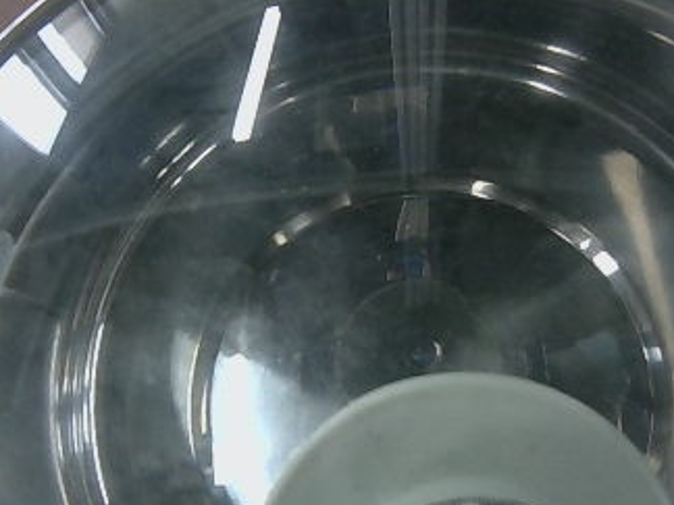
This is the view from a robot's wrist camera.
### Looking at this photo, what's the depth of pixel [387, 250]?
Its depth is about 0.271 metres.

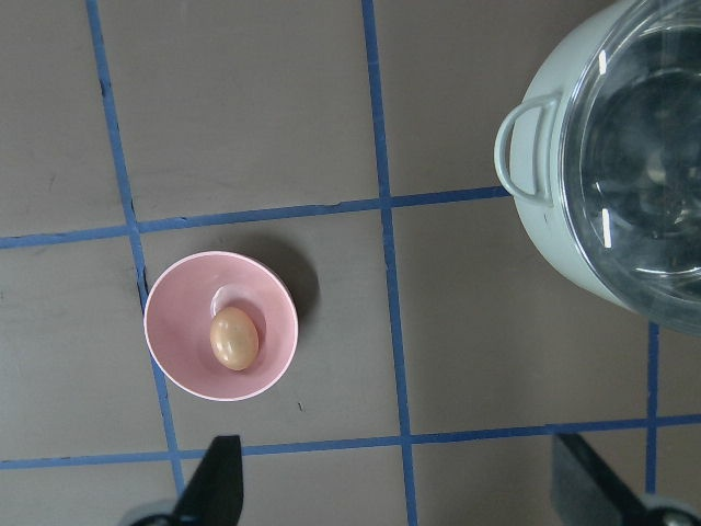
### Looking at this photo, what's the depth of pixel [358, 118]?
Its depth is about 0.448 metres.

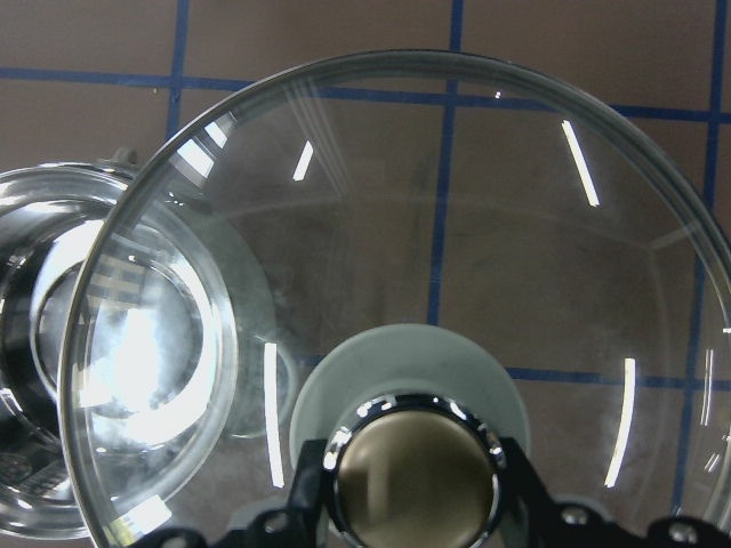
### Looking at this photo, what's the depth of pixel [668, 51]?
Its depth is about 0.453 metres.

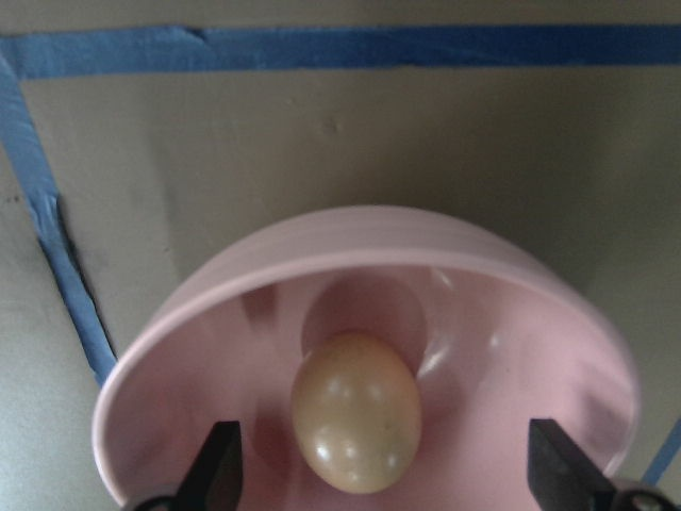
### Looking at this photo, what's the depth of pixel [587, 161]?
Its depth is about 0.141 metres.

